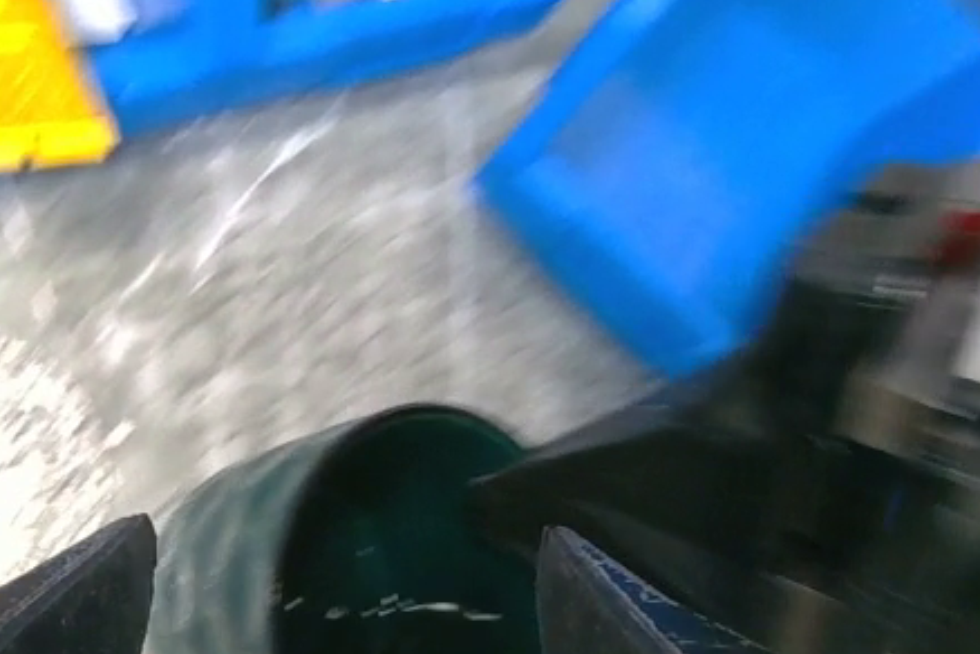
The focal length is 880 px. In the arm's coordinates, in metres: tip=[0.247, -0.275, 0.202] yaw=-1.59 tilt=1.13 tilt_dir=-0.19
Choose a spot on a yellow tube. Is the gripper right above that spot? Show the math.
Yellow tube: at (5, 30)
Spot straight below the gripper: (197, 590)
Offset right in the image ~ -0.078 m
Offset up in the image ~ 0.166 m
Image right, in the arm's axes = (cos(yaw), sin(yaw)) = (cos(-1.59), sin(-1.59)) = (-0.019, -1.000)
Image up, in the arm's axes = (-sin(yaw), cos(yaw)) = (1.000, -0.019)
Move = offset right * image right + offset up * image up = -0.078 * (-0.019, -1.000) + 0.166 * (1.000, -0.019) = (0.167, 0.075) m
Target = tip + move = (0.247, -0.275) + (0.167, 0.075) = (0.414, -0.200) m
Distance to move = sqrt(0.167**2 + 0.075**2) = 0.183 m
Lined up (within 0.02 m)? 0.183 >= 0.02, so no
